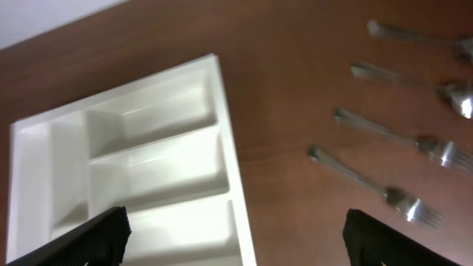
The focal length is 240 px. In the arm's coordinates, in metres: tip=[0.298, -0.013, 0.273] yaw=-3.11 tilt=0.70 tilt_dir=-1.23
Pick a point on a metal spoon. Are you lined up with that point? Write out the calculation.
Metal spoon: pixel (454, 91)
Going straight down, the gripper lands at: (281, 197)
Error right in the picture ≈ 0.242 m
Error up in the picture ≈ 0.143 m
Picture right, in the arm's axes = (cos(yaw), sin(yaw)) = (cos(-3.11), sin(-3.11)) = (-1.000, -0.032)
Picture up, in the arm's axes = (-sin(yaw), cos(yaw)) = (0.032, -1.000)
Move = error right × picture right + error up × picture up = 0.242 × (-1.000, -0.032) + 0.143 × (0.032, -1.000) = (-0.237, -0.151) m
Goal = tip + move = (0.298, -0.013) + (-0.237, -0.151) = (0.061, -0.164) m
Distance to move = √((-0.237)² + (-0.151)²) = 0.281 m
Lined up (within 0.02 m)? 0.281 ≥ 0.02, so no
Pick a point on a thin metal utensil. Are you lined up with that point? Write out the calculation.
Thin metal utensil: pixel (406, 203)
Going straight down, the gripper lands at: (281, 197)
Error right in the picture ≈ 0.164 m
Error up in the picture ≈ -0.007 m
Picture right, in the arm's axes = (cos(yaw), sin(yaw)) = (cos(-3.11), sin(-3.11)) = (-1.000, -0.032)
Picture up, in the arm's axes = (-sin(yaw), cos(yaw)) = (0.032, -1.000)
Move = error right × picture right + error up × picture up = 0.164 × (-1.000, -0.032) + (-0.007) × (0.032, -1.000) = (-0.164, 0.002) m
Goal = tip + move = (0.298, -0.013) + (-0.164, 0.002) = (0.134, -0.011) m
Distance to move = √((-0.164)² + 0.002²) = 0.164 m
Lined up (within 0.02 m)? 0.164 ≥ 0.02, so no
